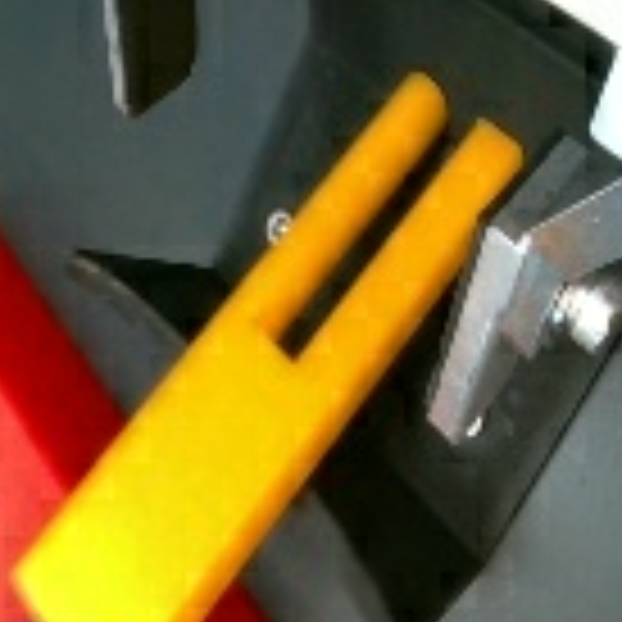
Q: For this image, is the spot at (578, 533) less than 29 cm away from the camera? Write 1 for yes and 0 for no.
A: 1
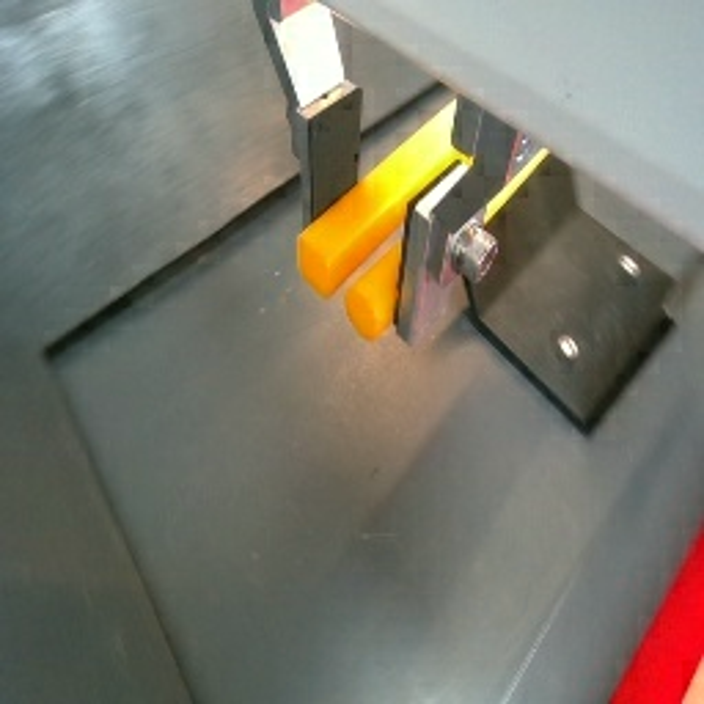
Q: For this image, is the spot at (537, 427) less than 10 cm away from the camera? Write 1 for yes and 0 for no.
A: 0
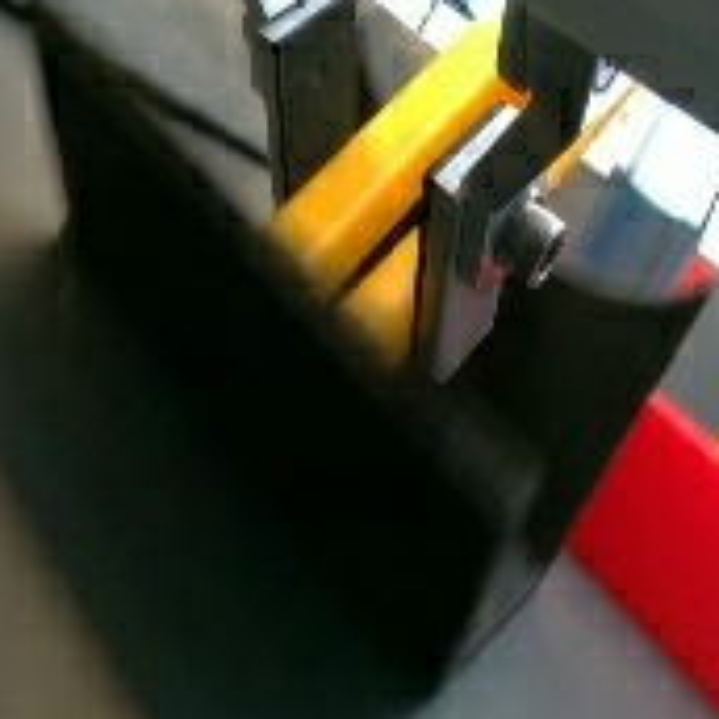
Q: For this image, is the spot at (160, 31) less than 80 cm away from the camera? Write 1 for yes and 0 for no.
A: 1
